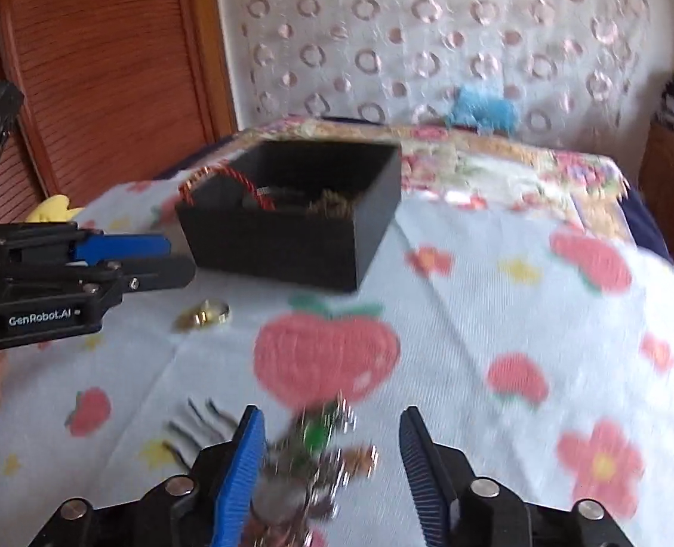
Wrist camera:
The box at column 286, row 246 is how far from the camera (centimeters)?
It's about 22.0 cm away.
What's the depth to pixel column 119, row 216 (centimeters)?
About 36.9 cm from the camera.
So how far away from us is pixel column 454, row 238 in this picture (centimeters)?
Somewhere near 27.1 cm.
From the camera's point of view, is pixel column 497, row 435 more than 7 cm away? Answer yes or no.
yes
